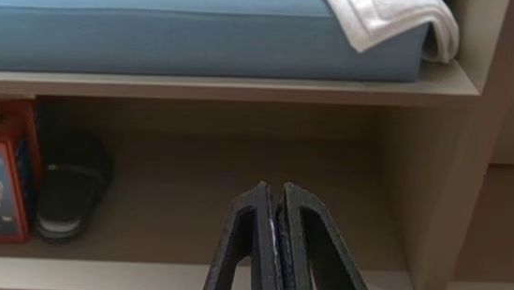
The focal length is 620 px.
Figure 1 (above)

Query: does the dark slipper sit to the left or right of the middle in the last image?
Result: left
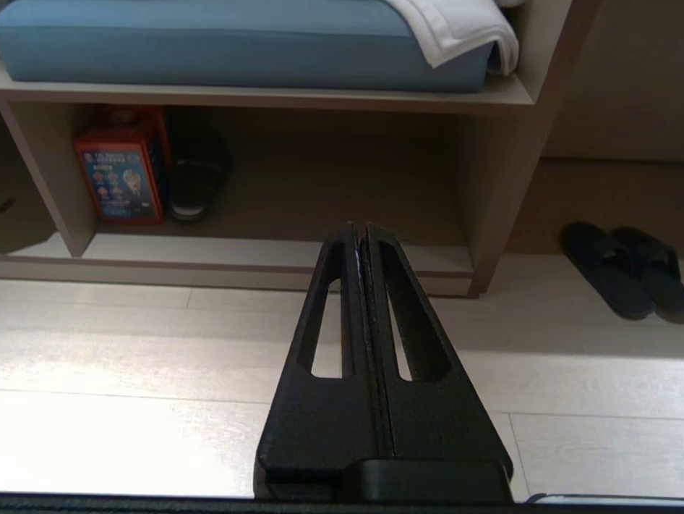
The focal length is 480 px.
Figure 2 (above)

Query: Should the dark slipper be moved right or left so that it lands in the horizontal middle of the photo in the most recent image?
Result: left
